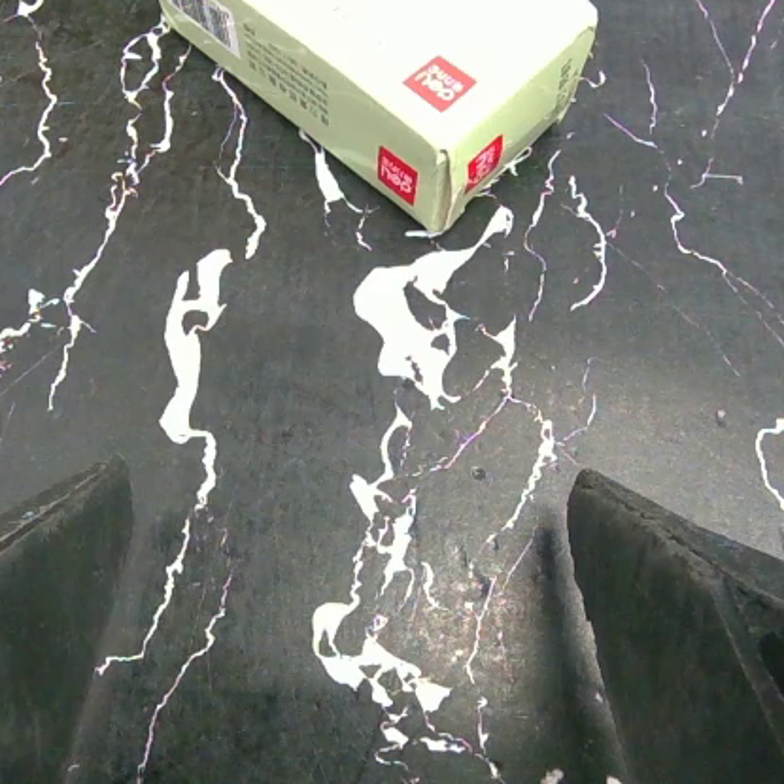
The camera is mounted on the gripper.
**Question:** How far would my fingertips travel in a straight line to get to the pale green box located at column 420, row 51? (in millimetres)
**Answer:** about 100 millimeters

